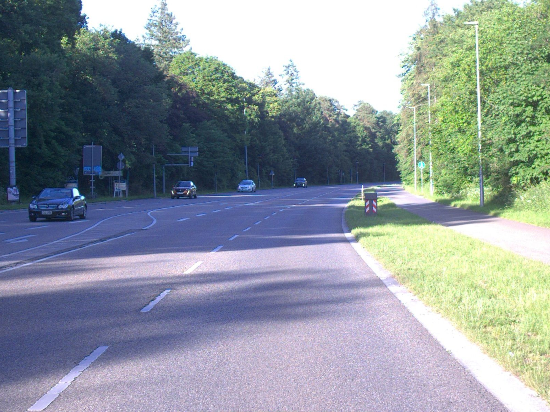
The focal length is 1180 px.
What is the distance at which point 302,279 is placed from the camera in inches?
758

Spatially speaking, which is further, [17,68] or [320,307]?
[17,68]

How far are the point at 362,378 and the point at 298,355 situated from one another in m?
1.44

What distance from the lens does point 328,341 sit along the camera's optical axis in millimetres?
11642

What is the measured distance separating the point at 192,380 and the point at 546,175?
39.0 meters

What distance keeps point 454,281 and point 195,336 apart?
730 cm

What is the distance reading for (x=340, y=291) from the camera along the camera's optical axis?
55.9 feet

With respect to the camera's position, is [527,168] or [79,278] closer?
[79,278]

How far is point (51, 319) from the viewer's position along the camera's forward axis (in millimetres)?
13403

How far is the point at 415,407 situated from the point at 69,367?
3155 millimetres

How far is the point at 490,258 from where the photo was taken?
23233 mm

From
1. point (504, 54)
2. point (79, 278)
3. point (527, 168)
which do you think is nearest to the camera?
point (79, 278)

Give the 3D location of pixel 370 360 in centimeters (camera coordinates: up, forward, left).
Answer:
(-136, 1047, -84)

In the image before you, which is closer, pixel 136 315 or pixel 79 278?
pixel 136 315

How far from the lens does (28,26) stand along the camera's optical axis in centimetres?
7573

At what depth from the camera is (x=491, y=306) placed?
14208 mm

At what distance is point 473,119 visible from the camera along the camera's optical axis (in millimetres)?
55174

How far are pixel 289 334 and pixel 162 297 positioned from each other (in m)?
4.07

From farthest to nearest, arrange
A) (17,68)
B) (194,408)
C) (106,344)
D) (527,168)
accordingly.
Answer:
(17,68) > (527,168) > (106,344) > (194,408)

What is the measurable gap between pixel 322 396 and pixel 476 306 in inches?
241

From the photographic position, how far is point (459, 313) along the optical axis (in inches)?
538

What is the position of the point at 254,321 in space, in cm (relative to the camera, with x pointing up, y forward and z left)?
(-129, 1326, 23)

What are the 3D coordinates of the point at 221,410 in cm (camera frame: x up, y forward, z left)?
(-141, 818, 37)
